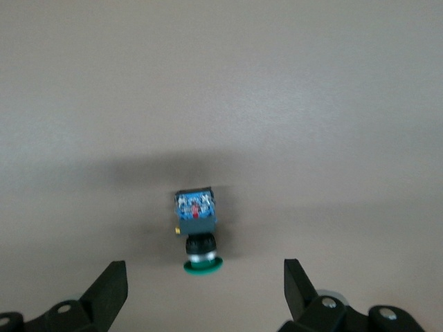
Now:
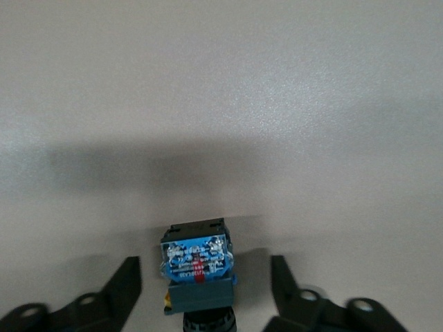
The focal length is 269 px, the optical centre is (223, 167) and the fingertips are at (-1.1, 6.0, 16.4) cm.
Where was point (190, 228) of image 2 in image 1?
[191, 190]
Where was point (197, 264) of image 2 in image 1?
[194, 208]
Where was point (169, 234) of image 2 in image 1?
[179, 192]
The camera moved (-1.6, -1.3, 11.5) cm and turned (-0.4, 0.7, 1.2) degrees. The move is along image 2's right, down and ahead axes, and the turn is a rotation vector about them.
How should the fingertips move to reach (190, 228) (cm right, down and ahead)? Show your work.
Same point in image 1: (191, 190)
Lens distortion: small
Without the rotation = (191, 190) rotated by (0.4, -0.7, -1.2) degrees = (188, 189)
Disparity in y = 189 - 228 = -39 px
Pixels from centre = 189 - 167 = 22 px
Depth = (focal length * move down - pixels from centre * move ahead) / disparity = (269 * (-1.3) - 22 * 11.5) / (-39) = (-349.7 - 253) / (-39) = -602.7 / (-39) = 15.5 cm
Right of the camera = (x - centre x) * depth / focal length = (190 - 223) * 15.5 / 269 = -1.9 cm
Down from the camera = (y - centre y) * depth / focal length = (228 - 167) * 15.5 / 269 = 3.5 cm
Offset = (right, down, depth) - fingertips = (-1.9, 3.5, 15.5) - (-1.1, 6.0, 16.4) = (-0.8, -2.5, -0.9) cm
Between the fingers? no
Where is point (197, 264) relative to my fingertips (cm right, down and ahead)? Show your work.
Same point in image 1: (194, 208)
Lens distortion: small
Without the rotation = (194, 208) rotated by (0.4, -0.7, -1.2) degrees = (192, 207)
Disparity in y = 207 - 264 = -57 px
Pixels from centre = 207 - 167 = 40 px
Depth = (focal length * move down - pixels from centre * move ahead) / disparity = (269 * (-1.3) - 40 * 11.5) / (-57) = (-349.7 - 460) / (-57) = -809.7 / (-57) = 14.2 cm
Right of the camera = (x - centre x) * depth / focal length = (197 - 223) * 14.2 / 269 = -1.4 cm
Down from the camera = (y - centre y) * depth / focal length = (264 - 167) * 14.2 / 269 = 5.1 cm
Offset = (right, down, depth) - fingertips = (-1.4, 5.1, 14.2) - (-1.1, 6.0, 16.4) = (-0.3, -0.9, -2.2) cm
Between the fingers? maybe
